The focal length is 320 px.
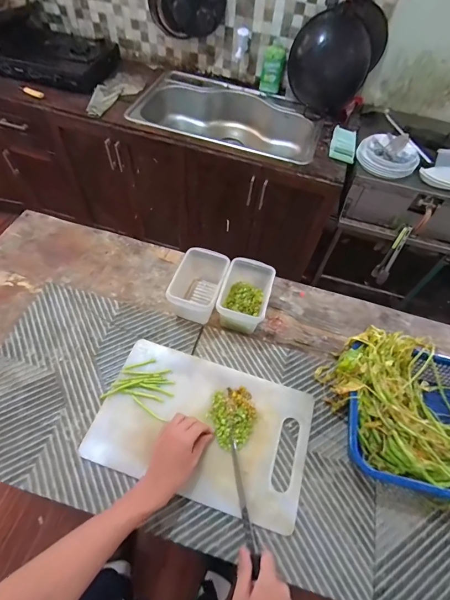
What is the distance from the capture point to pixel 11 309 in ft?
2.488

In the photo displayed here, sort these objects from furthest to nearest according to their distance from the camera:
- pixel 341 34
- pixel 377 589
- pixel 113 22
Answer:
1. pixel 113 22
2. pixel 341 34
3. pixel 377 589

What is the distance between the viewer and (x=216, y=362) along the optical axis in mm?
713

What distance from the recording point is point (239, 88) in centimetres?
162.4

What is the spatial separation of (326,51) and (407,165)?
563mm

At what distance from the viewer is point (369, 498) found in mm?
579

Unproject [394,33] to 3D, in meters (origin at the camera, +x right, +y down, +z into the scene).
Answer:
(0.700, -1.095, 1.326)

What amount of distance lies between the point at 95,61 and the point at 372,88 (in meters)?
1.293

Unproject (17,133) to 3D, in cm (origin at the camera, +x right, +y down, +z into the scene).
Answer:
(-105.8, -84.9, 164.6)

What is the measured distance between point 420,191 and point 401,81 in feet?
1.934

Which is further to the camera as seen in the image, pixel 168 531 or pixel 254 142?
pixel 254 142

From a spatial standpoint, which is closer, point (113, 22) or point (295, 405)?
point (295, 405)

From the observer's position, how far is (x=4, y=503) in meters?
1.302

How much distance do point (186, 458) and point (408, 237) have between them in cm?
121.3

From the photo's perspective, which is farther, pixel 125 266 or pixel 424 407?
pixel 125 266

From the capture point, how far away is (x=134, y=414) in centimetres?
62.6

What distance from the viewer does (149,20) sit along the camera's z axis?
1.540 metres

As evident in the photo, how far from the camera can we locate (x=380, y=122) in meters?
1.445

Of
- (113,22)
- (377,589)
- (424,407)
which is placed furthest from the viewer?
(113,22)

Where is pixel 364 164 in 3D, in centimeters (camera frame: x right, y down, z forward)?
(54.6, -53.0, 126.4)

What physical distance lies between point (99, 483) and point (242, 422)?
275 millimetres

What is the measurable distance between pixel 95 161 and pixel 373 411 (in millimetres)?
1550

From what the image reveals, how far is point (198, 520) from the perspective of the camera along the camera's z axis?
1.795ft
